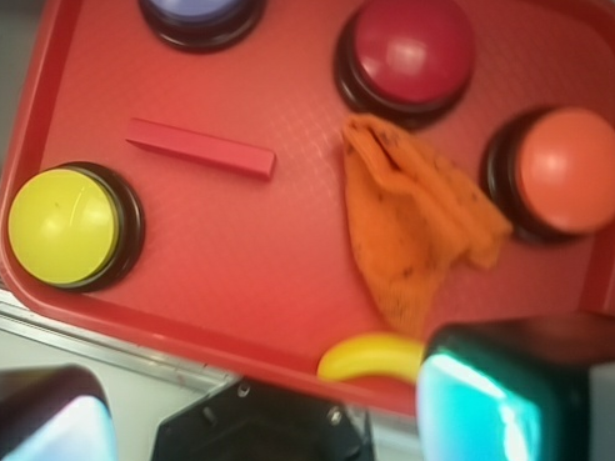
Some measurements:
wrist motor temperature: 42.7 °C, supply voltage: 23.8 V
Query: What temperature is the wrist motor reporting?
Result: The wrist motor is reporting 42.7 °C.
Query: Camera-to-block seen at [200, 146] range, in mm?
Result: ~236 mm
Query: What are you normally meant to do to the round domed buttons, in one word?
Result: Press
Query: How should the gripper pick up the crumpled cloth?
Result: Pinch a raised fold of the fabric gently between the fingers and lift it slowly.
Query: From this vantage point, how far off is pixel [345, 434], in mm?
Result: ~261 mm
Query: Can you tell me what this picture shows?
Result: A red tray seen from above holds several round colored buttons, an orange cloth, a red stick-shaped block and a curved yellow object, with parts of a gripper at the bottom edge.
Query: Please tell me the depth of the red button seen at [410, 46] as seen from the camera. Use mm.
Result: ~241 mm
